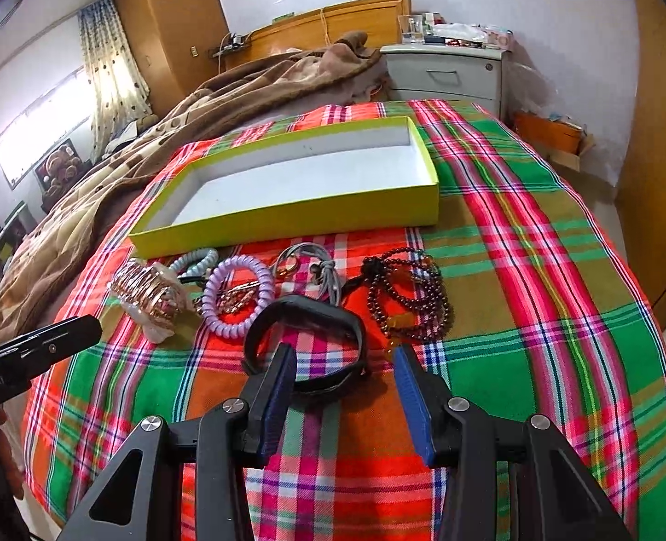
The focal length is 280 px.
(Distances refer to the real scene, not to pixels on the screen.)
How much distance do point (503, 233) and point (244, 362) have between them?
0.608ft

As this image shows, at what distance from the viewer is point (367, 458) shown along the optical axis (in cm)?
10.2

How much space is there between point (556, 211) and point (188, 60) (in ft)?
7.418

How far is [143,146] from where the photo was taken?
34.17 inches

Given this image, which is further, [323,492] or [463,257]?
[463,257]

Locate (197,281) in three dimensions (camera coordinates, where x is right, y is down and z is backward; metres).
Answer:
(-0.097, 0.007, -0.186)

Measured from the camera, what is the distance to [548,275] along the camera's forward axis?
0.143 metres

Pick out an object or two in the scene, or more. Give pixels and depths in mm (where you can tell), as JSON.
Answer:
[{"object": "grey nightstand", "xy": [446, 77], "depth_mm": 693}, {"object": "black wristband", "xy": [308, 335], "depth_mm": 153}, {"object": "plaid cloth", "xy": [529, 294], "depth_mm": 137}, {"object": "teal coil tie", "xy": [198, 261]}, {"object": "purple coil tie", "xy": [239, 303]}, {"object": "empty yellow-green box", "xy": [299, 211], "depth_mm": 191}]

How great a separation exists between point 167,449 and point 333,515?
0.248ft

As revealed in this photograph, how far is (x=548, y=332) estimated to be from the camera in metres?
0.117

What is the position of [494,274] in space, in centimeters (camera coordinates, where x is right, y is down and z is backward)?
(9.8, 0.2, -15.3)

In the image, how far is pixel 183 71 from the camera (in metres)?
1.423

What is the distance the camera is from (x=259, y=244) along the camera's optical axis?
217 millimetres

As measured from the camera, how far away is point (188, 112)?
93.6 centimetres

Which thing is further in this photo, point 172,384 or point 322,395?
point 172,384

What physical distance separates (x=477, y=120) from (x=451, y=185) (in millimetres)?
190

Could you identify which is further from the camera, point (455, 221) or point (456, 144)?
point (456, 144)

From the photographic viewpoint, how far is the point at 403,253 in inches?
7.05
